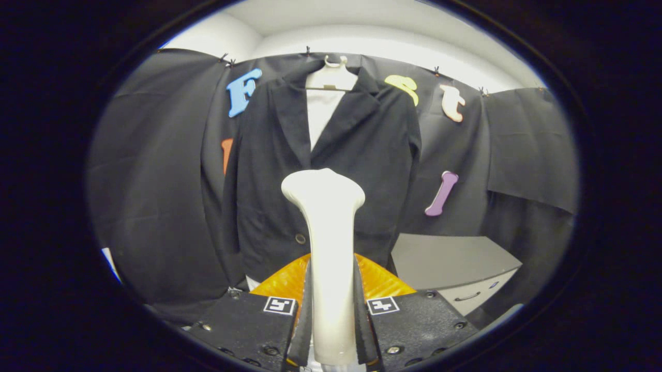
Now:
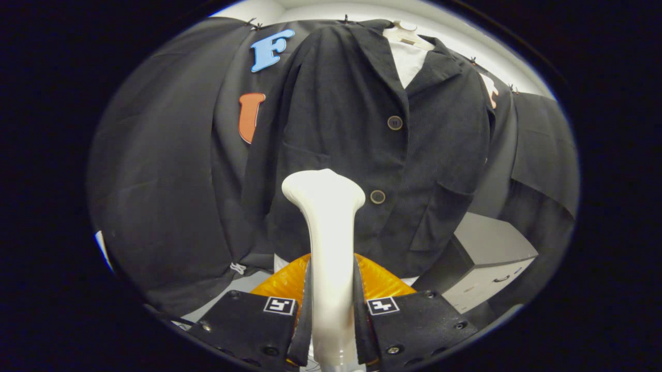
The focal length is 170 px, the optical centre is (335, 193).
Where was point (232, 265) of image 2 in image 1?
[230, 291]
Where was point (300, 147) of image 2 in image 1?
[247, 204]
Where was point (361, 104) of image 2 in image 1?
[280, 170]
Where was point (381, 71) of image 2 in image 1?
[291, 137]
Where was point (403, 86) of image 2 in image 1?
[311, 146]
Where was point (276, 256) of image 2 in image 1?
[247, 278]
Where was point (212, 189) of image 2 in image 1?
[206, 223]
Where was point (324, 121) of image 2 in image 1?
[258, 186]
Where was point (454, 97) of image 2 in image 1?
[365, 142]
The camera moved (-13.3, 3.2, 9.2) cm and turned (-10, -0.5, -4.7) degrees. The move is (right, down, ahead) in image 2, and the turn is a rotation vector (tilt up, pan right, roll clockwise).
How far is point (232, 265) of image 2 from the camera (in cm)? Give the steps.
In image 1: (230, 291)
Lens distortion: too large to triangulate
Depth by eye ≈ 105.8 cm
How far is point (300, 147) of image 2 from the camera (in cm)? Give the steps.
In image 1: (247, 204)
Lens distortion: too large to triangulate
Depth by eye ≈ 23.2 cm
